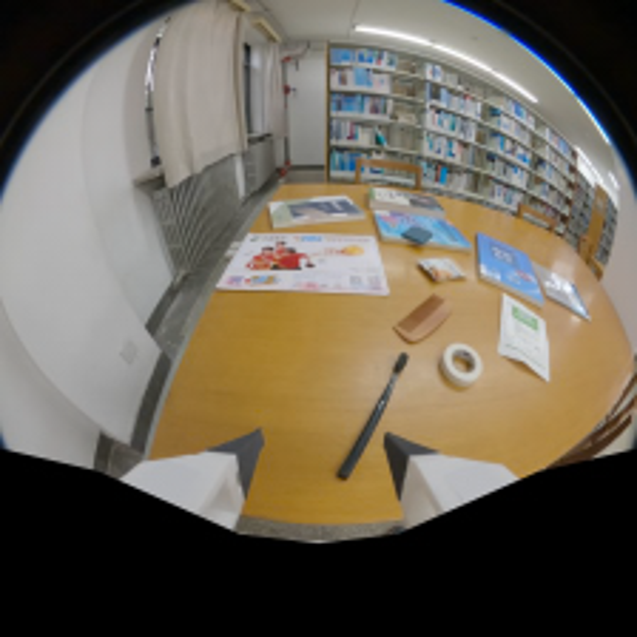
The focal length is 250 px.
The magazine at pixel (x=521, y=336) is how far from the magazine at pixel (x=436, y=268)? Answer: 23.1 centimetres
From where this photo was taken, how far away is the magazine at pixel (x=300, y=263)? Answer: 50.1 centimetres
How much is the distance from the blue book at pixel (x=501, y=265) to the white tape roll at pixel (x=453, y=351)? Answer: 38.4 centimetres
